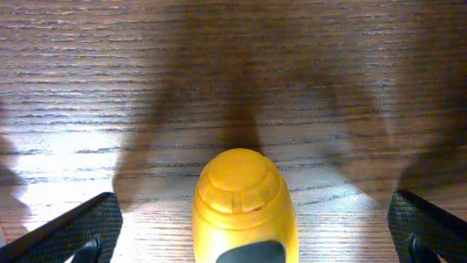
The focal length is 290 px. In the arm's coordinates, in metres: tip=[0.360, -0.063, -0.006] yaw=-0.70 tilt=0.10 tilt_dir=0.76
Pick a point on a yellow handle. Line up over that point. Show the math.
Yellow handle: pixel (241, 197)
Going straight down, the gripper lands at: (254, 196)
Error right in the picture: about -0.003 m
Error up in the picture: about 0.021 m
Picture right, in the arm's axes = (cos(yaw), sin(yaw)) = (cos(-0.70), sin(-0.70)) = (0.765, -0.644)
Picture up, in the arm's axes = (-sin(yaw), cos(yaw)) = (0.644, 0.765)
Move = error right * picture right + error up * picture up = -0.003 * (0.765, -0.644) + 0.021 * (0.644, 0.765) = (0.011, 0.018) m
Goal = tip + move = (0.360, -0.063) + (0.011, 0.018) = (0.371, -0.045) m
Length of the move = sqrt(0.011^2 + 0.018^2) = 0.021 m
Lined up already (within 0.02 m)? 0.021 >= 0.02, so no
